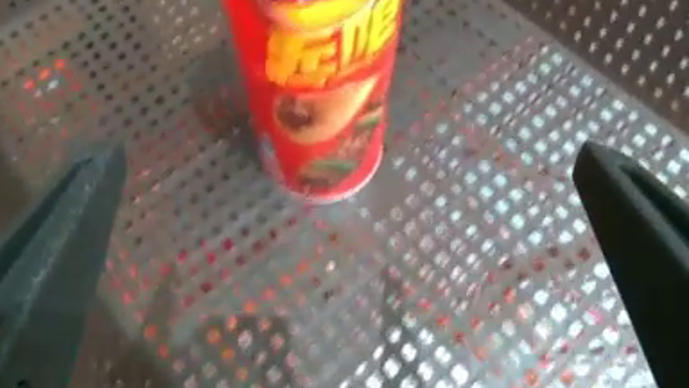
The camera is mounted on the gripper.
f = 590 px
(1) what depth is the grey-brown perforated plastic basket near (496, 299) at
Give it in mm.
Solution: Around 312 mm.
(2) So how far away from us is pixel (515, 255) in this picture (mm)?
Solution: Approximately 322 mm.
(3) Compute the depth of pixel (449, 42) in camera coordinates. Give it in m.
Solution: Depth: 0.380 m.
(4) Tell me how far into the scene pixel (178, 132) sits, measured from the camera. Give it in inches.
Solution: 13.9 in.
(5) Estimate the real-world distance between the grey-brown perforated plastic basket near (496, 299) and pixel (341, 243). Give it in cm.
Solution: Close to 8.6 cm.
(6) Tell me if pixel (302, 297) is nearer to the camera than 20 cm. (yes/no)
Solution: no
